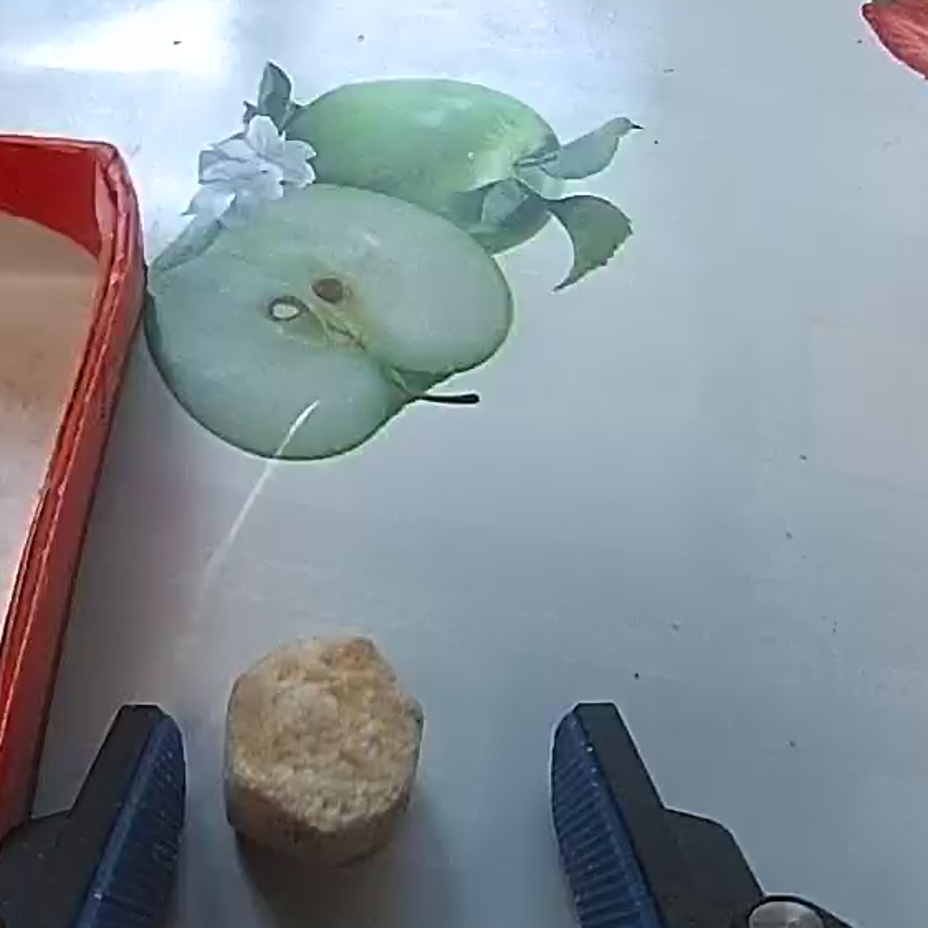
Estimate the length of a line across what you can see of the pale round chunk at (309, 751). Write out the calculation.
True size ≈ 2.2 cm
Endpoints: (224, 751), (420, 751)
Apparent size = 420 - 224 = 196 px
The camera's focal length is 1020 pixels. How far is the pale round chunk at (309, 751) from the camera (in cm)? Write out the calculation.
Distance from the camera = focal length · true size / apparent size = 1020 · 2.2 / 196 = 11.4 cm
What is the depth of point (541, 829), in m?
0.122
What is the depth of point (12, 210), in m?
0.154
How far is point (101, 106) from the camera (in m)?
0.194
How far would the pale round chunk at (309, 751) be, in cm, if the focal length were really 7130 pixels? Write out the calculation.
Distance from the camera = focal length · true size / apparent size = 7130 · 2.2 / 196 = 80.0 cm
